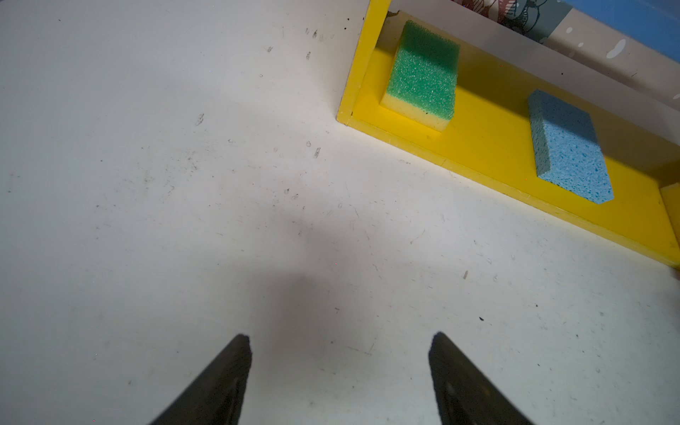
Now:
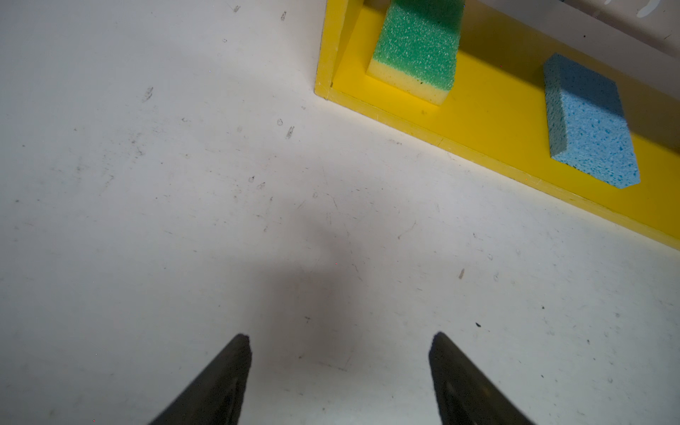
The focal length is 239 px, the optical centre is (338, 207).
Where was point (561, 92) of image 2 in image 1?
[543, 122]
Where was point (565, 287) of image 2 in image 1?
[555, 288]
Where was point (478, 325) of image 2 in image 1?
[481, 319]
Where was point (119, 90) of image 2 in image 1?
[176, 115]
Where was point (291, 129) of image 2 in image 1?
[318, 149]
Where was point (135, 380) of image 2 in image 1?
[196, 357]
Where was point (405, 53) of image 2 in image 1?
[413, 89]
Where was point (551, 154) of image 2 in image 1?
[538, 174]
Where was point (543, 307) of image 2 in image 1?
[536, 305]
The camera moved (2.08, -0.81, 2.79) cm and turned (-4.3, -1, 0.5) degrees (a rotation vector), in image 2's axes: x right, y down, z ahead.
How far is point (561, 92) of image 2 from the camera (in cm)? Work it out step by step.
Match in image 1: (543, 122)
Lens distortion: small, but non-square pixels can throw off triangulation
Estimated depth ~ 22.4 cm
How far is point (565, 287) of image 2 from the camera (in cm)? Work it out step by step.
Match in image 1: (555, 288)
Lens distortion: small
Without the rotation = (555, 288) rotated by (4.3, 1, -0.5) degrees = (558, 268)
Shift in y = 268 - 287 = -19 px
Pixels from centre = 268 - 207 = 61 px
Depth = (focal length * move down - pixels from centre * move ahead) / shift = (239 * (-0.81) - 61 * 2.79) / (-19) = (-193.59 - 170.19) / (-19) = -363.78 / (-19) = 19.1 cm
